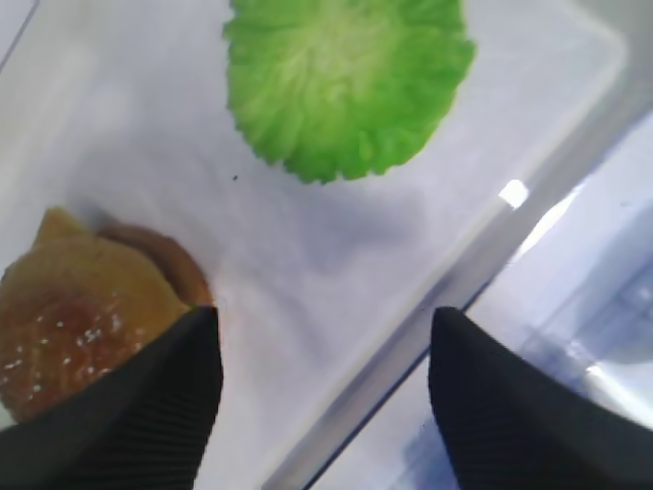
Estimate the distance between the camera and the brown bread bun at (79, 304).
The depth is 20 cm.

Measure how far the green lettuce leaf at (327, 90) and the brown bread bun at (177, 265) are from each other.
approx 11 cm

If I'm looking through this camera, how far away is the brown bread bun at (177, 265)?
Roughly 25 cm from the viewpoint.

